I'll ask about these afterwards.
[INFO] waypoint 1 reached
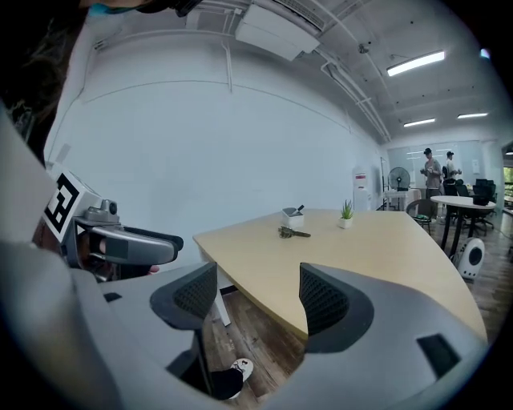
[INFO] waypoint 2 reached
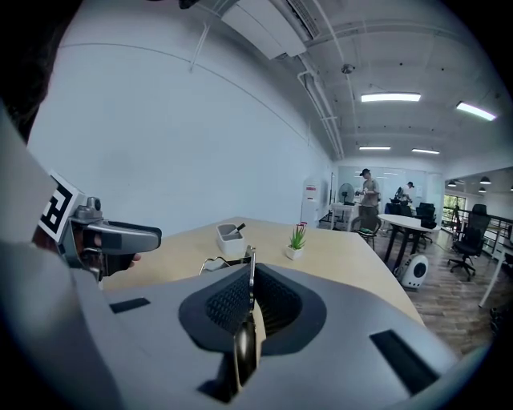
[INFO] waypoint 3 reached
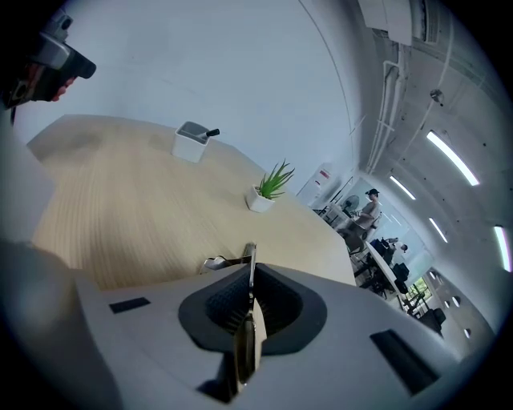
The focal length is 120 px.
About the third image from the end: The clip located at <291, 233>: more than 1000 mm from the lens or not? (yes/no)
No

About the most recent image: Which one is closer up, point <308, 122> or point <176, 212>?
point <176, 212>

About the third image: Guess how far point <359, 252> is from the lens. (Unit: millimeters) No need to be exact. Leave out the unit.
1666

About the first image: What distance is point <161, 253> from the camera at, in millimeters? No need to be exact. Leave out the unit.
103

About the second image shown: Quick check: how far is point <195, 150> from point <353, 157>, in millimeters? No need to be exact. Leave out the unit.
5669

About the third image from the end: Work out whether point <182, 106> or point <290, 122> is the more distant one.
point <290, 122>

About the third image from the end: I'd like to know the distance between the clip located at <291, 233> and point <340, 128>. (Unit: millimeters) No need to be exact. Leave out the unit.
2748

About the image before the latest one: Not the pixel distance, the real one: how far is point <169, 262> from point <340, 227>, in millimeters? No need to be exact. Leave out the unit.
4370

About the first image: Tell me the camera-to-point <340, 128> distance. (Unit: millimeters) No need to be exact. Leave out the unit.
1952

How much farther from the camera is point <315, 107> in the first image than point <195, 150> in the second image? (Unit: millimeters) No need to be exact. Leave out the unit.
754

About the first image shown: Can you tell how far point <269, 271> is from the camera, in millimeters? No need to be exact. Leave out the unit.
292

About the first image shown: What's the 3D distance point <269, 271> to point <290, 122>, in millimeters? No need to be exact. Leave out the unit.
1639

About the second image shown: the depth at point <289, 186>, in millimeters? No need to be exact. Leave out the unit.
2040

